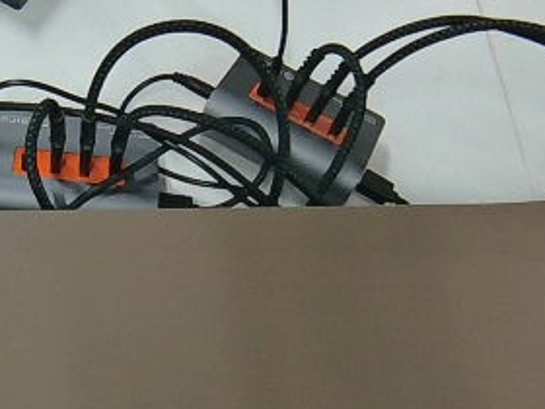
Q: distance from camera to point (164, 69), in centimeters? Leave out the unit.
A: 50.6
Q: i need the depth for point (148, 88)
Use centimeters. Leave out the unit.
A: 49.6
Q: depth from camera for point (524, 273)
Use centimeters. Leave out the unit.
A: 41.8
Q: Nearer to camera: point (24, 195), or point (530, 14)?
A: point (24, 195)
